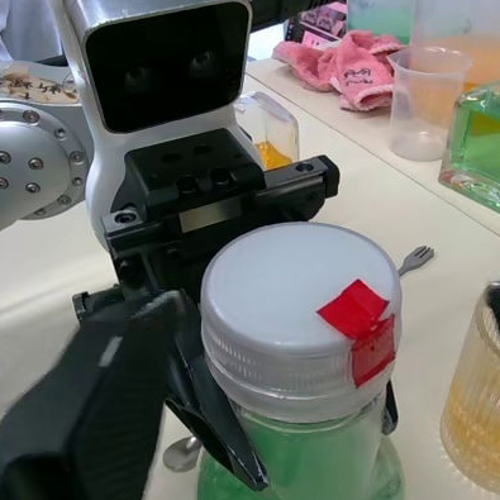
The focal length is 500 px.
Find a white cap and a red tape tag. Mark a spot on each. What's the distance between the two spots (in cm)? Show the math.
White cap: at (277, 358), depth ~ 8.5 cm
Red tape tag: at (353, 314), depth ~ 8.9 cm
Offset across the image ~ 1.5 cm
Depth offset = 8.9 - 8.5 = 0.4 cm
Total distance = sqrt(offset across the image**2 + depth offset**2) = sqrt(1.5**2 + 0.4**2) = 1.6 cm
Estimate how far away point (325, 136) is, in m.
0.55
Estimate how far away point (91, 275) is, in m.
0.38
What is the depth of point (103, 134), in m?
0.14
